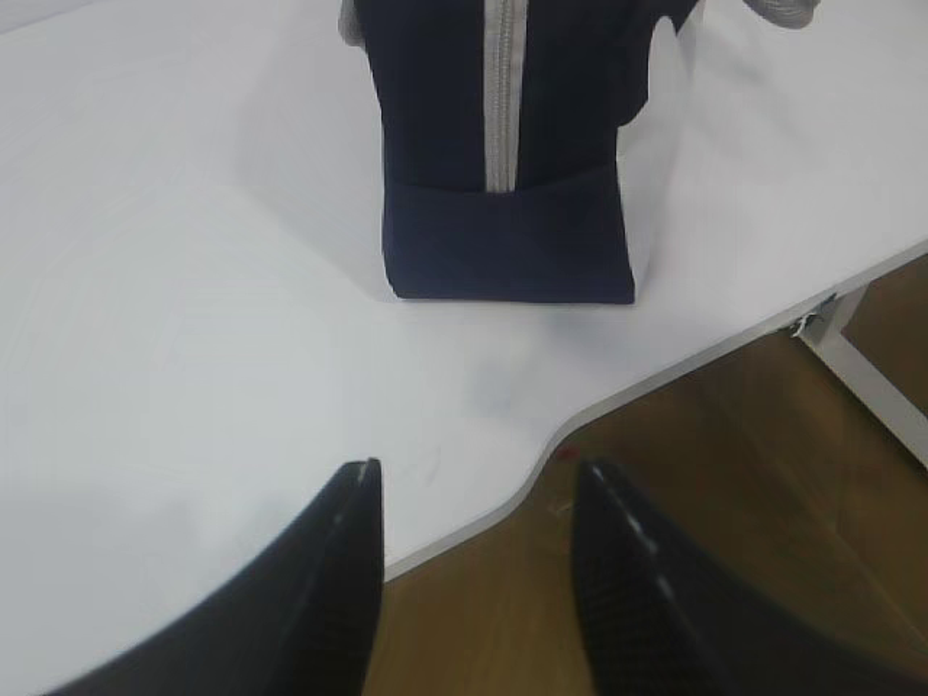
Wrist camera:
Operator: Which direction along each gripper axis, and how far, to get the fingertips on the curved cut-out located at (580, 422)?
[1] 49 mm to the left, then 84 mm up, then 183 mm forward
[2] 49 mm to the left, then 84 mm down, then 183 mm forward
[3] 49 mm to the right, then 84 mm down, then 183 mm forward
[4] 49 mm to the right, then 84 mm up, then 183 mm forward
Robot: [3] 49 mm to the right, then 84 mm down, then 183 mm forward
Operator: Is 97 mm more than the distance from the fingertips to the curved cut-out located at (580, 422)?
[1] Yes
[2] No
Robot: [2] No
